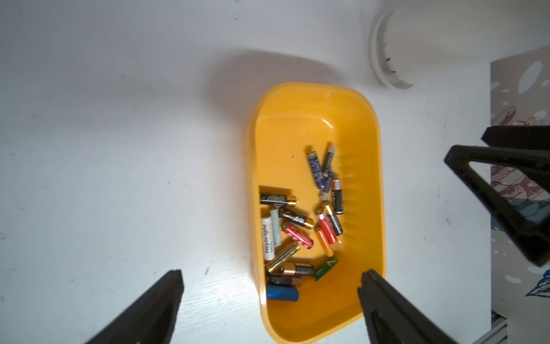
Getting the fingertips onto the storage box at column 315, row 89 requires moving 0.04 m right, 0.07 m up and 0.15 m forward.
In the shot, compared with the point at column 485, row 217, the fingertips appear lower.
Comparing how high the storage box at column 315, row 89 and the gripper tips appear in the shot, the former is higher.
